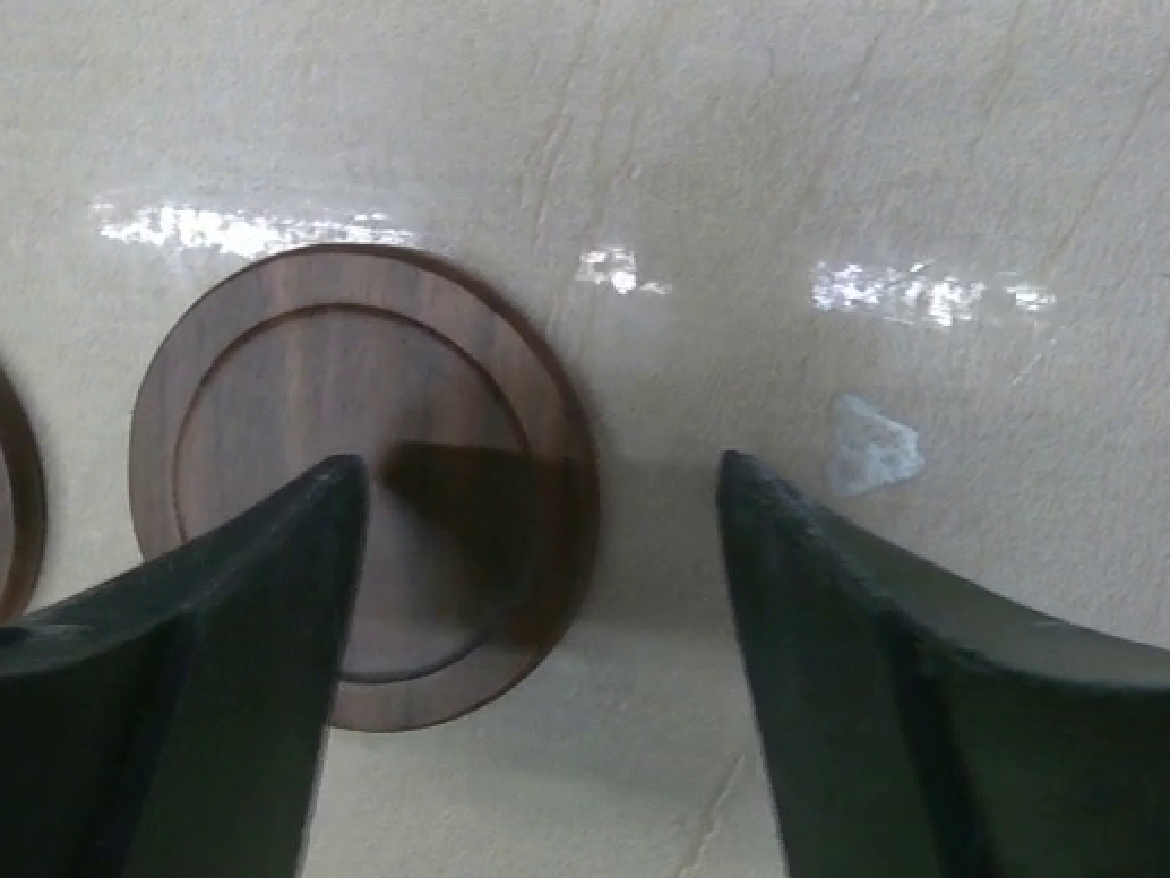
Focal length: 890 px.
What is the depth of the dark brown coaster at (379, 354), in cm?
16.2
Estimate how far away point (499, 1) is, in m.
0.151
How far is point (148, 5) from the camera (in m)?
0.162
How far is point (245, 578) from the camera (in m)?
0.092
